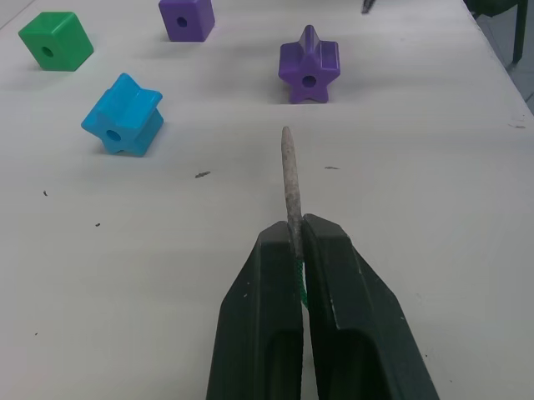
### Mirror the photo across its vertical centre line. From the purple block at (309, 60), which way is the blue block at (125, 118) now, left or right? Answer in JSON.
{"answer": "right"}

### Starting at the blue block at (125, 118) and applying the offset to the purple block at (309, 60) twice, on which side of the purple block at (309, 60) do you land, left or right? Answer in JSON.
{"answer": "right"}

